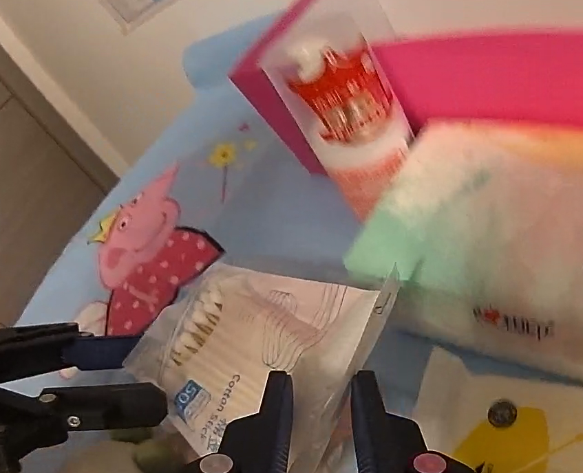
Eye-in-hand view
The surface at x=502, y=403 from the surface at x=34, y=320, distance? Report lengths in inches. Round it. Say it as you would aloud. Seventeen inches
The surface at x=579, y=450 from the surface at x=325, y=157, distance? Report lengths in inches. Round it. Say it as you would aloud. Six inches
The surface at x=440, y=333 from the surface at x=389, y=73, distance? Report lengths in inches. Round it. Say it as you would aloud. Four inches
